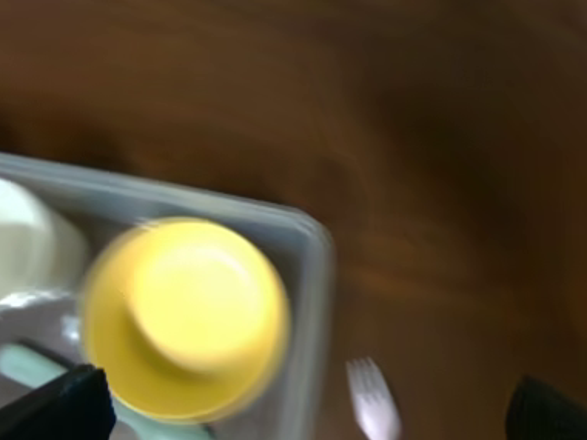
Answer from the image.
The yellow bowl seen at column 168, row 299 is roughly 12.0 cm across.
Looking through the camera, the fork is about 35.2 cm away.
